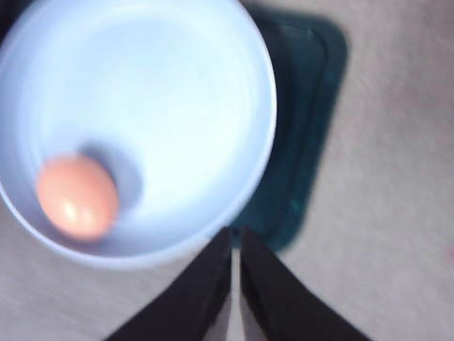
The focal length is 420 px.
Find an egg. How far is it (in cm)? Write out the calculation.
Location: (78, 198)
Opposite edges: (54, 157), (103, 236)
Span in the image = sqrt((103 - 54)**2 + (236 - 157)**2) = 93 px
Actual span ~ 5.7 cm
Depth = focal length * actual span / span in the image = 420 * 5.7 / 93 = 25.7 cm
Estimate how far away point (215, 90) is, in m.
0.28
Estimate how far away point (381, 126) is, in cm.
27.2
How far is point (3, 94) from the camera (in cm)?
28.9
